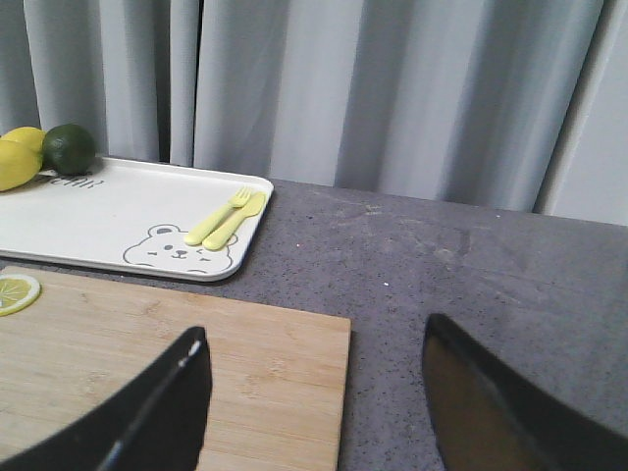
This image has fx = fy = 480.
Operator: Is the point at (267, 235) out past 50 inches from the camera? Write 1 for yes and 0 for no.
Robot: 0
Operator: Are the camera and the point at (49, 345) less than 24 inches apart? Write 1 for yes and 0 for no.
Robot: 1
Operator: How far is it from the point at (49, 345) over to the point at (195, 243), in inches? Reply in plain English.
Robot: About 7.8 inches, straight-line.
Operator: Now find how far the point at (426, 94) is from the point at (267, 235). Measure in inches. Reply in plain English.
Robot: Somewhere around 12.5 inches.
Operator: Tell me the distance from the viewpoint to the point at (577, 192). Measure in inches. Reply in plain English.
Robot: That's 27.3 inches.
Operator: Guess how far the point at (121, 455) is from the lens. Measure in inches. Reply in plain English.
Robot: 2.6 inches.
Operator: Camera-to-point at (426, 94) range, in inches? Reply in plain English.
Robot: Looks like 27.6 inches.
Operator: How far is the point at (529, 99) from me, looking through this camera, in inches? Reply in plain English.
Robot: Roughly 27.4 inches.
